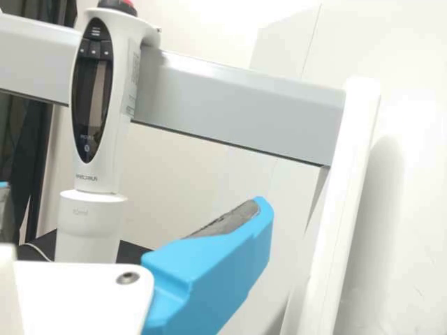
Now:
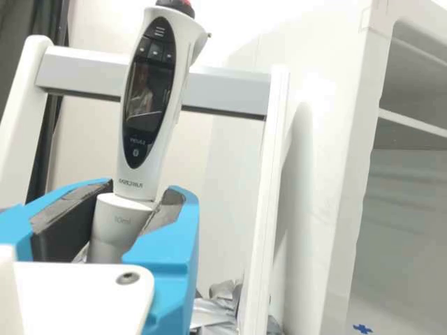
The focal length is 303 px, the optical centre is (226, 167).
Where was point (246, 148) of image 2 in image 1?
[280, 171]
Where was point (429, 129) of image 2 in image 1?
out of view
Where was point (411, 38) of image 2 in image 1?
out of view
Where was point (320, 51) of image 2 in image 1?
[437, 58]
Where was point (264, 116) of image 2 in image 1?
[326, 165]
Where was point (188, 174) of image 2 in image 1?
[202, 149]
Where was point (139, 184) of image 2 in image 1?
moved
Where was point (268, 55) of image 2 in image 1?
[332, 39]
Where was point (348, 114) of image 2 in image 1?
out of view
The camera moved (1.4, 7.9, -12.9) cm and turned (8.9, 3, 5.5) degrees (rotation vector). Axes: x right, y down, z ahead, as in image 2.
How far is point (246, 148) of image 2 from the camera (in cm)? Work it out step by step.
In image 1: (280, 171)
Lens distortion: small
Corrected for the turn = (280, 171) rotated by (-8.9, -3, -5.5) degrees = (267, 214)
Shift in y = 214 − 148 = 66 px
Pixels from centre = 214 − 167 = 47 px
Depth = (focal length × move down − pixels from centre × move ahead) ÷ shift = (303 × 7.9 − 47 × (-12.9)) ÷ 66 = (2393.7 − (-606.3)) ÷ 66 = 3000 ÷ 66 = 45.5 cm
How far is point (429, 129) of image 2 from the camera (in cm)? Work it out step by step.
In image 1: out of view, so can't triangulate
Estimated depth ≈ 37.1 cm
